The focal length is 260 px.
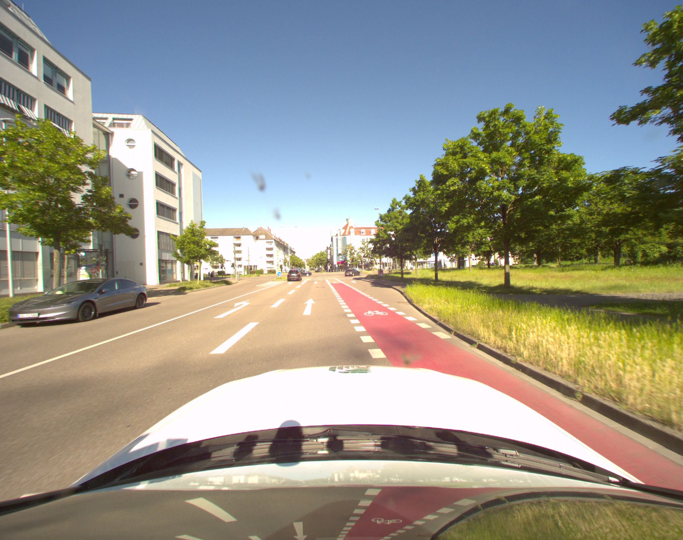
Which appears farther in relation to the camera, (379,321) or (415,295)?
(415,295)

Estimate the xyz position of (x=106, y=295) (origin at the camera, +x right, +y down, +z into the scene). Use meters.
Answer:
(-9.08, 1.01, 9.66)

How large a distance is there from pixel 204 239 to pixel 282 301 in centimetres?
1813

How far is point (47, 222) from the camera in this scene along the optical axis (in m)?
10.0

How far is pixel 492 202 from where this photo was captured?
11.6 metres

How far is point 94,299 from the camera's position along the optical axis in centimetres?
910

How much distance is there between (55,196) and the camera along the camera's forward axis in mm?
10220

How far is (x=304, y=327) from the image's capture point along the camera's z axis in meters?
7.04

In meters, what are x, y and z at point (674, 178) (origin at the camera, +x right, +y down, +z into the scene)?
(7.90, -2.14, 6.14)

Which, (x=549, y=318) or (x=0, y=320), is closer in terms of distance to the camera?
(x=549, y=318)

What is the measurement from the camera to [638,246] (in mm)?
20429

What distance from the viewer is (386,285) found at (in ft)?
73.7

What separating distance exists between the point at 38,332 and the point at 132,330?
10.4ft

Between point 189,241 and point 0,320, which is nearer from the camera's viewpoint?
point 0,320

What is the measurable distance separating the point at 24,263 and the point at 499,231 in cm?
3036

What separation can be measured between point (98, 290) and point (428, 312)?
13.3m

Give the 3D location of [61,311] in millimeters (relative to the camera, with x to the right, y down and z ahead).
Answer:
(-9002, 1336, 8090)

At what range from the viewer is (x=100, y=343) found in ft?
18.7

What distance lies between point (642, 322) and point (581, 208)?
9.59 m

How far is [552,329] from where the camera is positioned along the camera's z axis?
456 cm

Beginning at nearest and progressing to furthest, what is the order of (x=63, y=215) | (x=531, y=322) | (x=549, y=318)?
(x=531, y=322) → (x=549, y=318) → (x=63, y=215)

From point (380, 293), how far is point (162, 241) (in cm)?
3052

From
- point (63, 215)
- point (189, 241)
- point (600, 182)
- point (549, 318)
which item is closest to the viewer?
point (549, 318)
